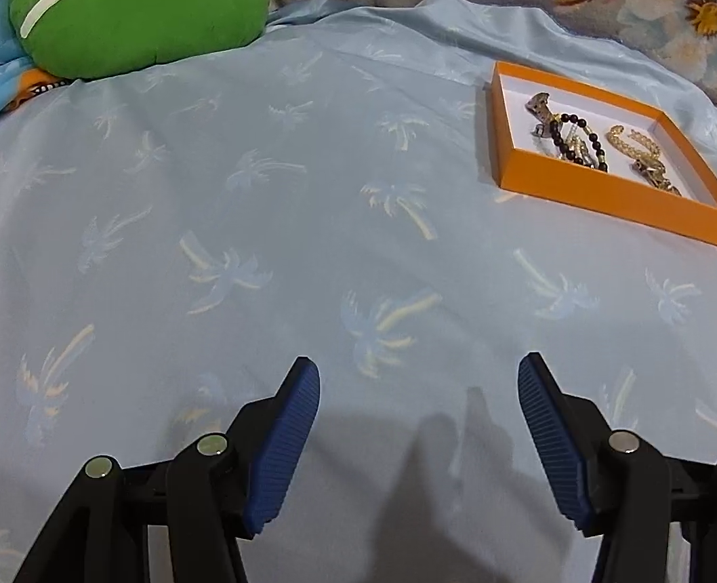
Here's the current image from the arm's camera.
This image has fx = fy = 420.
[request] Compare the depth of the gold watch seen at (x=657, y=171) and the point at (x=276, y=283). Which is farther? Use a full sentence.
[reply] Of the gold watch seen at (x=657, y=171) and the point at (x=276, y=283), the more remote from the camera is the gold watch seen at (x=657, y=171).
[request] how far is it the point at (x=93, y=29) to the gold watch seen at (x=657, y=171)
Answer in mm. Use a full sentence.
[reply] The Euclidean distance from the point at (x=93, y=29) to the gold watch seen at (x=657, y=171) measures 583 millimeters.
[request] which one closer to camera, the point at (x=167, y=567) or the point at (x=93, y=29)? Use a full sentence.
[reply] Of the point at (x=167, y=567) and the point at (x=93, y=29), the lower depth value goes to the point at (x=167, y=567).
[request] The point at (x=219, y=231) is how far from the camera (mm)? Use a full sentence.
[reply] The distance between the lens and the point at (x=219, y=231) is 207 millimeters.
